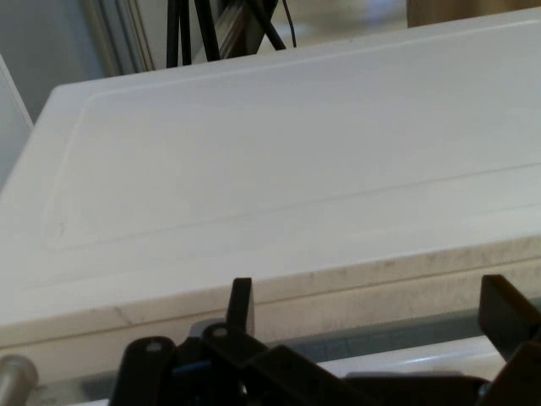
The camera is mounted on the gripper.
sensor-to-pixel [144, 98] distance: 46.7 centimetres.
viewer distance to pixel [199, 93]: 46.0 centimetres.
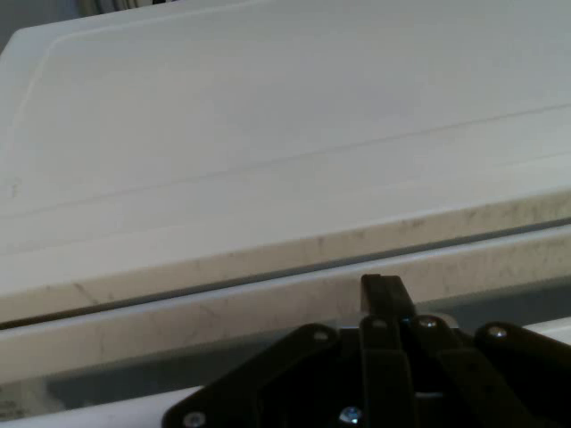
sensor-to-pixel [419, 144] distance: 25.4 centimetres.
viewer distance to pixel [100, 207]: 25.1 centimetres.
